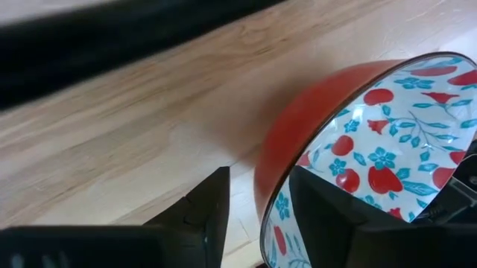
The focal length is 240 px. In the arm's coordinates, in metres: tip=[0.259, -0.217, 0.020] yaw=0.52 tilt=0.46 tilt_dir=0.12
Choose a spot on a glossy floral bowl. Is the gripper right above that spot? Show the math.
Glossy floral bowl: at (375, 129)
Spot straight below the gripper: (235, 146)
Gap right in the image ~ 0.068 m
Gap up in the image ~ 0.010 m
Image right, in the arm's axes = (cos(yaw), sin(yaw)) = (cos(0.52), sin(0.52)) = (0.868, 0.497)
Image up, in the arm's axes = (-sin(yaw), cos(yaw)) = (-0.497, 0.868)
Move = gap right * image right + gap up * image up = 0.068 * (0.868, 0.497) + 0.010 * (-0.497, 0.868) = (0.054, 0.042) m
New position = tip + move = (0.259, -0.217) + (0.054, 0.042) = (0.313, -0.175) m
Distance to move = sqrt(0.054**2 + 0.042**2) = 0.068 m
Lined up (within 0.02 m)? 0.068 >= 0.02, so no
